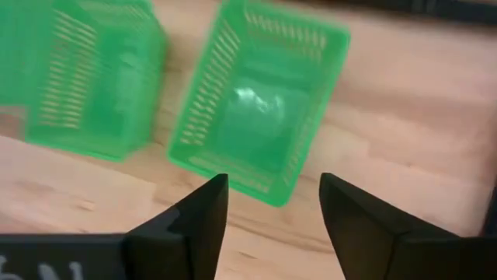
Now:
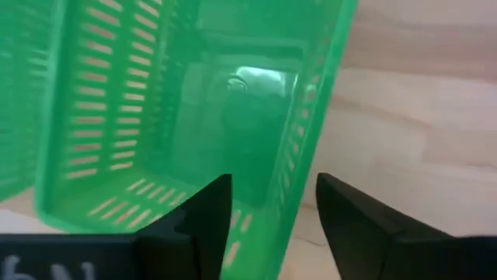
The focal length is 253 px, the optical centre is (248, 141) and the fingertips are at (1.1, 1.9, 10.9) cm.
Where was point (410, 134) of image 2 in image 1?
[361, 141]
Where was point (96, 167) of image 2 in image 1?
[190, 140]
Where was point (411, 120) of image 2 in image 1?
[362, 134]
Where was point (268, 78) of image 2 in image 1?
[286, 102]
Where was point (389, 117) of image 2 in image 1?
[349, 131]
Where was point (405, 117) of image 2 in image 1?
[358, 132]
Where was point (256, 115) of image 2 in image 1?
[277, 122]
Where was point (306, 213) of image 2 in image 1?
[301, 180]
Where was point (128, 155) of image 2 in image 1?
[202, 137]
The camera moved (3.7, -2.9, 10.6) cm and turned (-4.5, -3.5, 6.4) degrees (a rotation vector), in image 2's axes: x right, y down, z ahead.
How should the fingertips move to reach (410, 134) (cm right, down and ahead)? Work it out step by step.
Same point in image 1: (361, 141)
Lens distortion: small
Corrected for the turn = (361, 141) rotated by (4.5, 3.5, -6.4) degrees = (379, 107)
Disparity in x = 379 - 410 = -31 px
Pixels from centre = 379 - 248 = 131 px
Depth = (focal length * move right - pixels from centre * move ahead) / disparity = (253 * 3.7 - 131 * 10.6) / (-31) = (936.1 - 1388.6) / (-31) = -452.5 / (-31) = 14.6 cm
Right of the camera = (x - centre x) * depth / focal length = (410 - 248) * 14.6 / 253 = 9.3 cm
Down from the camera = (y - centre y) * depth / focal length = (134 - 141) * 14.6 / 253 = -0.4 cm
Offset = (right, down, depth) - fingertips = (9.3, -0.4, 14.6) - (1.1, 1.9, 10.9) = (8.2, -2.3, 3.7) cm
If I closed now, would that point be between the fingertips? no
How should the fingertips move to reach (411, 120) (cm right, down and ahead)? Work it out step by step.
Same point in image 1: (362, 134)
Lens distortion: small
Corrected for the turn = (362, 134) rotated by (4.5, 3.5, -6.4) degrees = (379, 99)
Disparity in x = 379 - 411 = -32 px
Pixels from centre = 379 - 248 = 131 px
Depth = (focal length * move right - pixels from centre * move ahead) / disparity = (253 * 3.7 - 131 * 10.6) / (-32) = (936.1 - 1388.6) / (-32) = -452.5 / (-32) = 14.1 cm
Right of the camera ~ 9.2 cm
Down from the camera ~ -1.2 cm
Offset = (right, down, depth) - fingertips = (9.2, -1.2, 14.1) - (1.1, 1.9, 10.9) = (8.1, -3.1, 3.2) cm
If I closed now, would that point be between the fingertips? no
